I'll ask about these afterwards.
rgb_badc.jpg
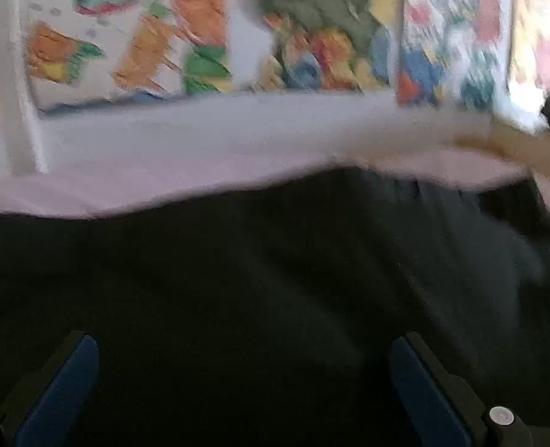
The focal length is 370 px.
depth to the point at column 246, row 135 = 51.1cm
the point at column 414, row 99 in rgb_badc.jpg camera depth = 57.8cm
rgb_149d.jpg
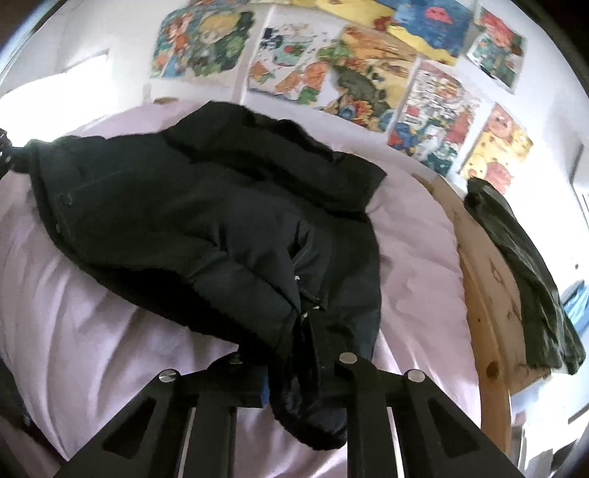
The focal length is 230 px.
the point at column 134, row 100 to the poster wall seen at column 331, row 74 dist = 94.6cm
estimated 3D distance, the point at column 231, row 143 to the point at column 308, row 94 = 43.5cm
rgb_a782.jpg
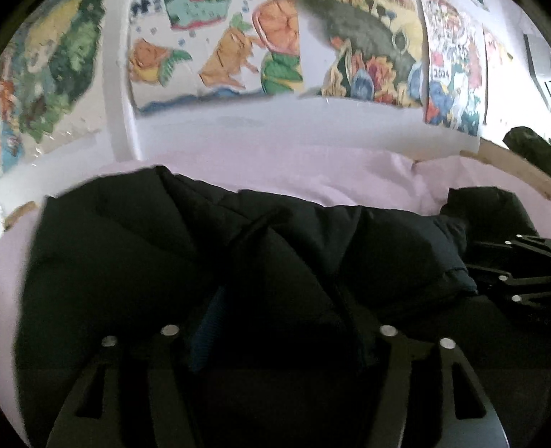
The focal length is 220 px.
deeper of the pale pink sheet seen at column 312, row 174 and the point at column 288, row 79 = the point at column 288, row 79
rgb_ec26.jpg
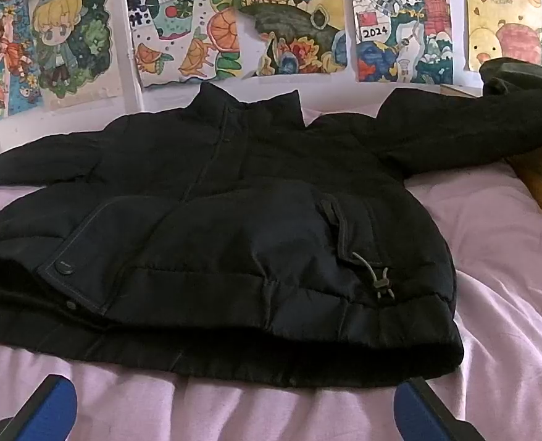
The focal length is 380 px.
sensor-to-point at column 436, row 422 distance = 8.0cm
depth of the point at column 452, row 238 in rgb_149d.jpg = 38.8cm
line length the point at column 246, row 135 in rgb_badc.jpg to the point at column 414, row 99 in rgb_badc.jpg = 30.0cm
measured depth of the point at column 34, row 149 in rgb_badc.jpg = 40.8cm
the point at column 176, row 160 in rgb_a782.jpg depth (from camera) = 23.1cm
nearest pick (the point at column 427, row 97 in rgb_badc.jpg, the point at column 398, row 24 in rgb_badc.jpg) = the point at column 398, row 24 in rgb_badc.jpg
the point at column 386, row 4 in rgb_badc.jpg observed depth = 48.1cm
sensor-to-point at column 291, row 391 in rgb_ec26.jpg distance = 18.5cm
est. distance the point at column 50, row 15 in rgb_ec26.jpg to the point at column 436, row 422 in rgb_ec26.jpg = 113.1cm
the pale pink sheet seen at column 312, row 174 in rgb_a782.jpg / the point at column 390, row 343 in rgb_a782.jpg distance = 19.5cm
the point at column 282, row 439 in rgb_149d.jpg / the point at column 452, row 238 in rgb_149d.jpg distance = 47.1cm
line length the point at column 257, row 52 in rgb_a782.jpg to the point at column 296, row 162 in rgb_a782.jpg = 18.2cm
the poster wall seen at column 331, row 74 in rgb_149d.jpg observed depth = 55.9cm
